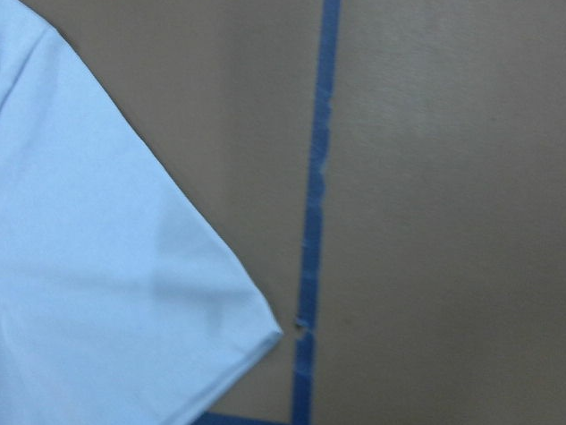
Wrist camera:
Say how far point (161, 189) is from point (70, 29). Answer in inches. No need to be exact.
5 inches

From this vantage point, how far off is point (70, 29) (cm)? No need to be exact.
26 centimetres

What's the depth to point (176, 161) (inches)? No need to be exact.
9 inches

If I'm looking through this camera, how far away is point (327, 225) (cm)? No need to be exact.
22 centimetres

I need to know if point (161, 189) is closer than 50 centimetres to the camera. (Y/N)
Y

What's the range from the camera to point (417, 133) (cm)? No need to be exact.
22 centimetres

